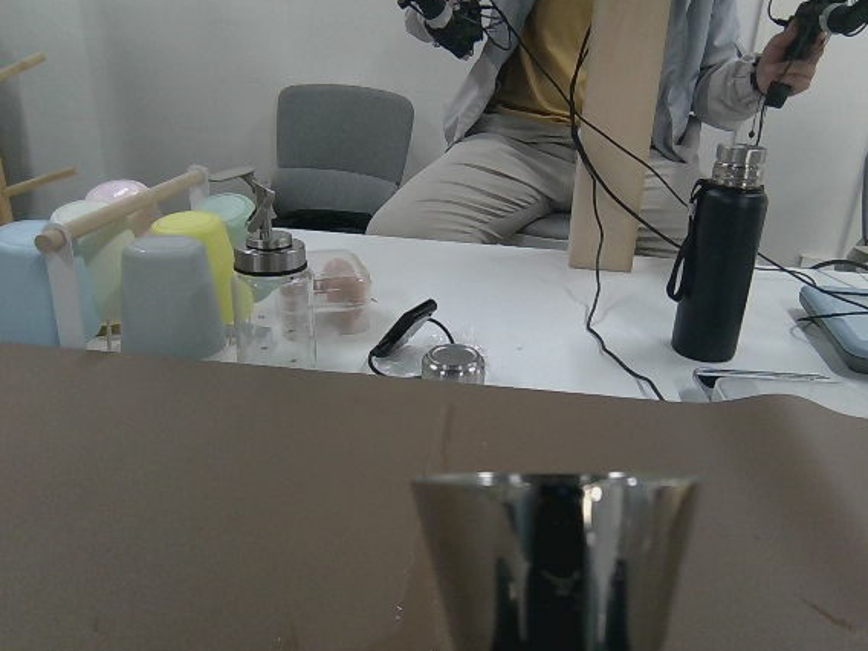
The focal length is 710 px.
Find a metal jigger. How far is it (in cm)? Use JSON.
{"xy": [555, 566], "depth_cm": 13.3}
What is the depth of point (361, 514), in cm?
34.5
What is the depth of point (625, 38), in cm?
92.8
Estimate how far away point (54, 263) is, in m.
0.492
